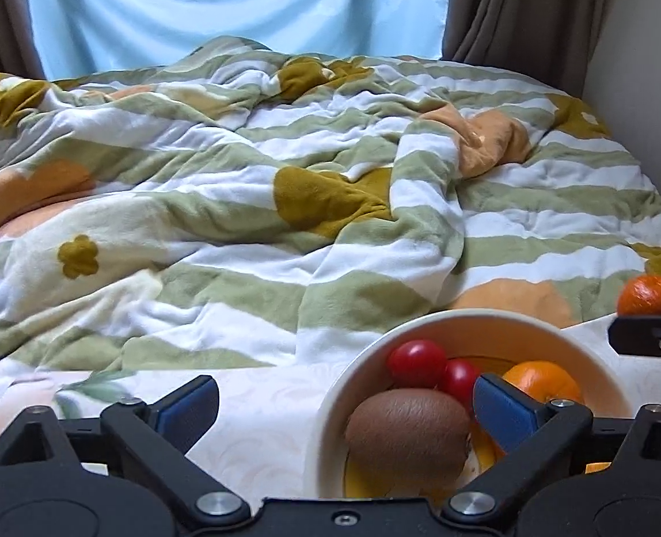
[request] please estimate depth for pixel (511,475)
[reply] Somewhere near 0.066 m.
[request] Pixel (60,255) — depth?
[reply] 0.520 m, roughly.
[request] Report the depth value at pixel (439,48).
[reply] 1.274 m or so.
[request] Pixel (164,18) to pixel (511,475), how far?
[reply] It's about 1.404 m.
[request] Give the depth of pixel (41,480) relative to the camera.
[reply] 0.057 m.
